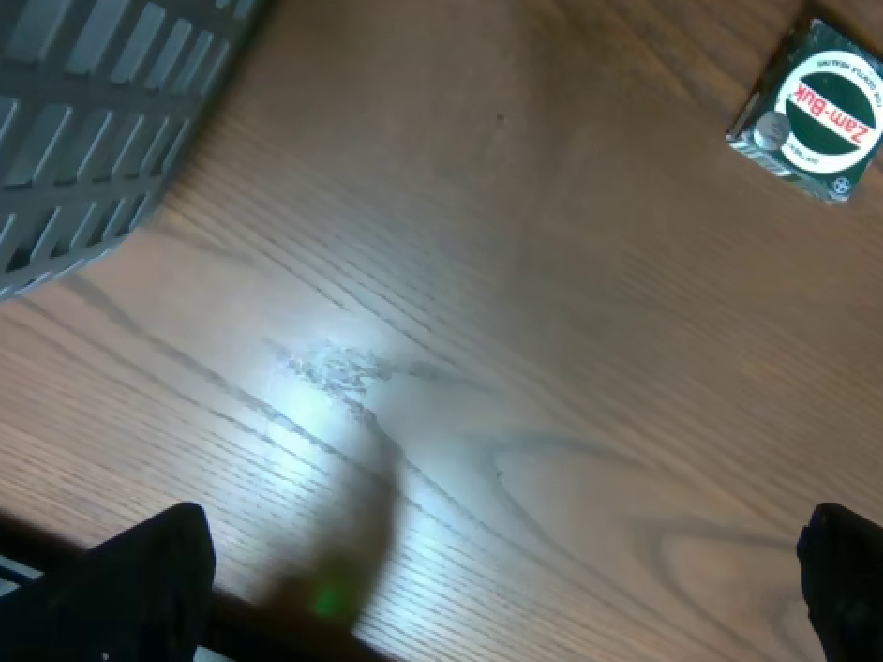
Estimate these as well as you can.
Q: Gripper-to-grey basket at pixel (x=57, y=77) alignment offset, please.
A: Needs 11.5 cm to the left and 6.1 cm up to point at the grey basket at pixel (x=57, y=77).
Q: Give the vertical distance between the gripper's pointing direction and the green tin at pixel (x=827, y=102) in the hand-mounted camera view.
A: 4.1 cm up.
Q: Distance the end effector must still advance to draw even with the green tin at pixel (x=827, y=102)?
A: It's 23.3 cm.
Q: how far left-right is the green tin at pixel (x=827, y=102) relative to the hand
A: Estimate: 15.5 cm to the right.
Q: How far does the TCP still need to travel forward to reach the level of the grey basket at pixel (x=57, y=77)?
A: 9.9 cm.
